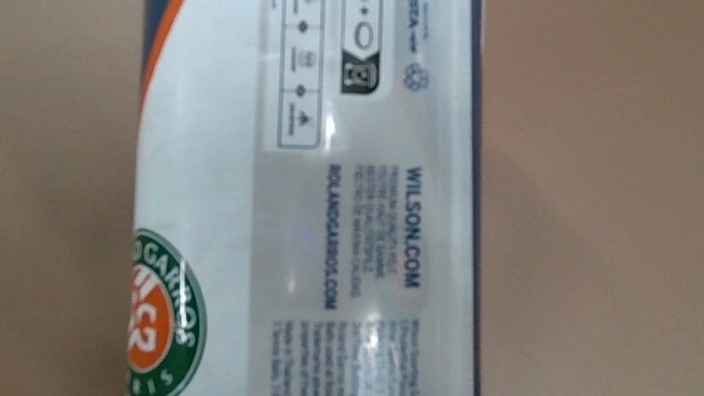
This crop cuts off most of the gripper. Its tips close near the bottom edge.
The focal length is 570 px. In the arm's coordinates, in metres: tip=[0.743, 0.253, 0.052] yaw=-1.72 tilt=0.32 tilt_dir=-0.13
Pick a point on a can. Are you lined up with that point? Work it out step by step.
Can: at (301, 334)
Spot straight below the gripper: (315, 389)
Error right in the picture ~ 0.003 m
Error up in the picture ~ 0.021 m
Picture right, in the arm's axes = (cos(yaw), sin(yaw)) = (cos(-1.72), sin(-1.72)) = (-0.149, -0.989)
Picture up, in the arm's axes = (-sin(yaw), cos(yaw)) = (0.989, -0.149)
Move = error right * picture right + error up * picture up = 0.003 * (-0.149, -0.989) + 0.021 * (0.989, -0.149) = (0.020, -0.006) m
Goal = tip + move = (0.743, 0.253) + (0.020, -0.006) = (0.763, 0.247) m
Length of the move = sqrt(0.020**2 + (-0.006)**2) = 0.021 m
Lined up (within 0.02 m)? 0.021 >= 0.02, so no
